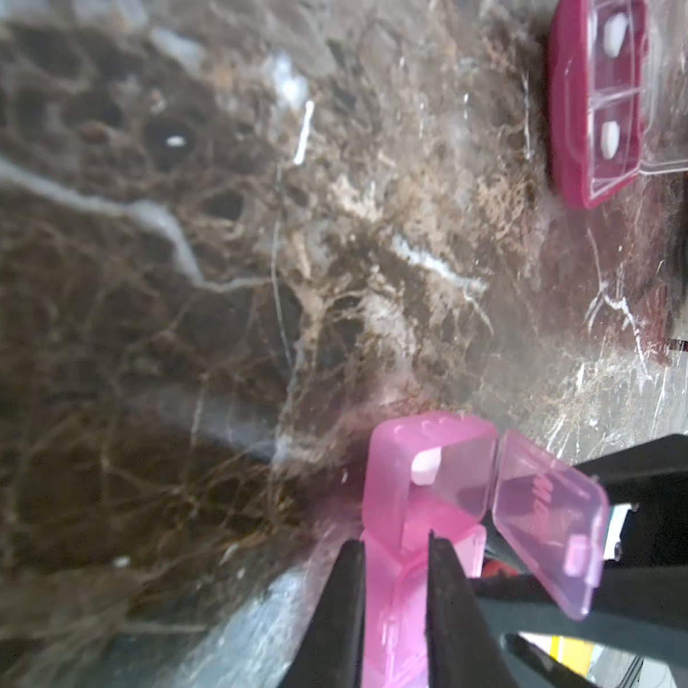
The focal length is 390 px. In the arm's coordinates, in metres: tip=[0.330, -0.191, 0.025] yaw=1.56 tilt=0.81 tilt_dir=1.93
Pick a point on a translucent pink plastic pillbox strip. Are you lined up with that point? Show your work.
Translucent pink plastic pillbox strip: pixel (401, 476)
Going straight down, the gripper lands at: (393, 562)
Gap right in the picture ≈ 0.003 m
Gap up in the picture ≈ 0.021 m
Picture right, in the arm's axes = (cos(yaw), sin(yaw)) = (cos(1.56), sin(1.56)) = (0.011, 1.000)
Picture up, in the arm's axes = (-sin(yaw), cos(yaw)) = (-1.000, 0.011)
Move = gap right × picture right + gap up × picture up = 0.003 × (0.011, 1.000) + 0.021 × (-1.000, 0.011) = (-0.021, 0.003) m
Target = tip + move = (0.330, -0.191) + (-0.021, 0.003) = (0.309, -0.188) m
Length of the move = √((-0.021)² + 0.003²) = 0.021 m
Lined up (within 0.02 m)? 0.021 ≥ 0.02, so no
